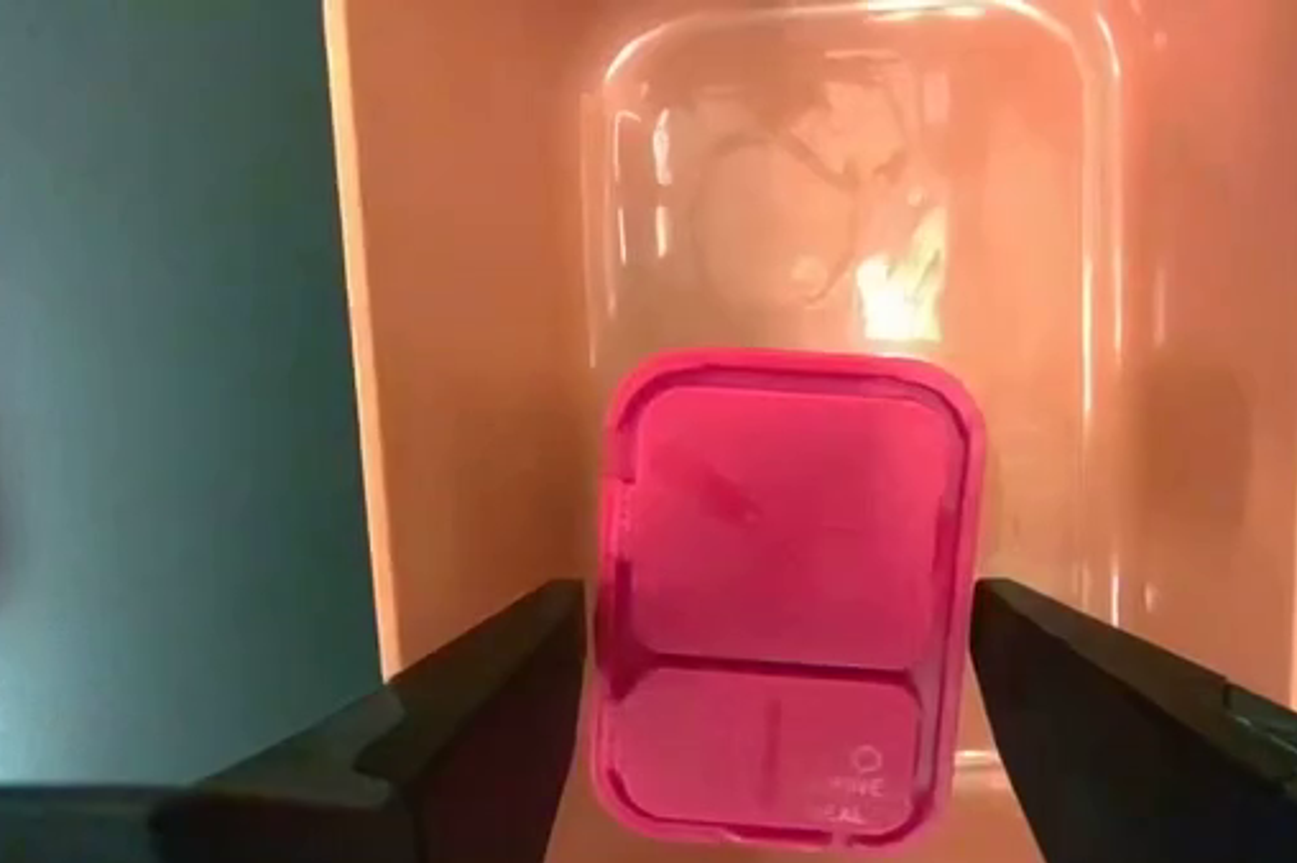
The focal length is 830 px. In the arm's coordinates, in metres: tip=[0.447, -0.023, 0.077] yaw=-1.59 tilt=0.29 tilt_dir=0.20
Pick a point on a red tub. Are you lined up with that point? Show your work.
Red tub: pixel (782, 601)
Going straight down, the gripper lands at: (783, 611)
Error right in the picture: about 0.000 m
Error up in the picture: about 0.003 m
Picture right, in the arm's axes = (cos(yaw), sin(yaw)) = (cos(-1.59), sin(-1.59)) = (-0.019, -1.000)
Picture up, in the arm's axes = (-sin(yaw), cos(yaw)) = (1.000, -0.019)
Move = error right * picture right + error up * picture up = 0.000 * (-0.019, -1.000) + 0.003 * (1.000, -0.019) = (0.003, 0.000) m
Target = tip + move = (0.447, -0.023) + (0.003, 0.000) = (0.450, -0.023) m
Distance to move = sqrt(0.003^2 + 0.000^2) = 0.003 m
Lined up (within 0.02 m)? 0.003 < 0.02, so yes
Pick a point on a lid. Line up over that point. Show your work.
Lid: pixel (647, 637)
Going straight down, the gripper lands at: (783, 611)
Error right in the picture: about -0.017 m
Error up in the picture: about -0.001 m
Picture right, in the arm's axes = (cos(yaw), sin(yaw)) = (cos(-1.59), sin(-1.59)) = (-0.019, -1.000)
Picture up, in the arm's axes = (-sin(yaw), cos(yaw)) = (1.000, -0.019)
Move = error right * picture right + error up * picture up = -0.017 * (-0.019, -1.000) + (-0.001) * (1.000, -0.019) = (-0.001, 0.017) m
Target = tip + move = (0.447, -0.023) + (-0.001, 0.017) = (0.446, -0.006) m
Distance to move = sqrt((-0.001)^2 + 0.017^2) = 0.017 m
Already lined up (within 0.02 m)? 0.017 < 0.02, so yes
